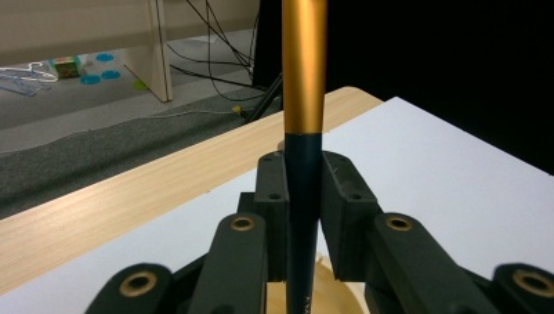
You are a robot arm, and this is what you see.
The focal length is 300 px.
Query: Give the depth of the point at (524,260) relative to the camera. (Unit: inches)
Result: Roughly 12.0 in.
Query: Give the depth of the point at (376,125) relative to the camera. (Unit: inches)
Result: Roughly 18.2 in.
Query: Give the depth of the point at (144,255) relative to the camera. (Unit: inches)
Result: Roughly 10.2 in.
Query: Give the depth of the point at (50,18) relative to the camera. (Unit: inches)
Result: Roughly 47.1 in.
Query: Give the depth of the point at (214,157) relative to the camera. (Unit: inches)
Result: Roughly 15.9 in.
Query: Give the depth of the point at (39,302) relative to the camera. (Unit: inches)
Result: Roughly 8.8 in.
